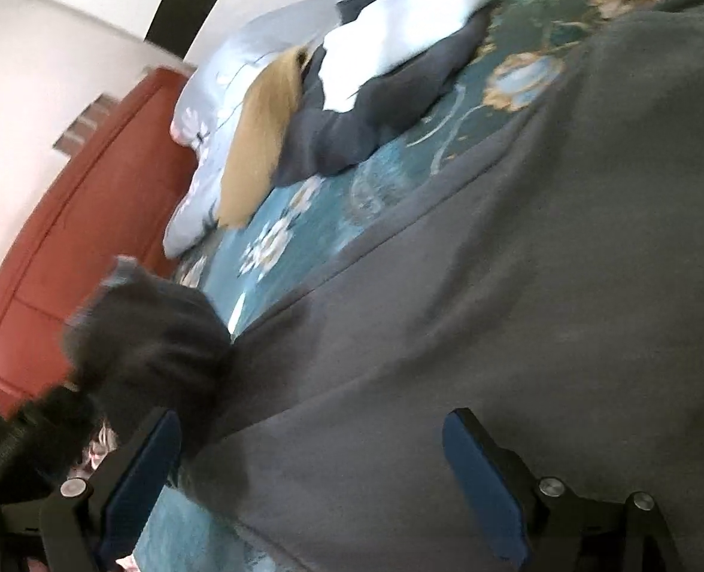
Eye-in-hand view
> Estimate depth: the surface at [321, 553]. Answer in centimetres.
13.4
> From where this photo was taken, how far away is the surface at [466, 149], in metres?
0.236
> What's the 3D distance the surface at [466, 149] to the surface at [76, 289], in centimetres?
119.5
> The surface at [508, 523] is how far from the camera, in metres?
0.064
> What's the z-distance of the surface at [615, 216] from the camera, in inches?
4.2
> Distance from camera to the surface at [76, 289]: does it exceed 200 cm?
no
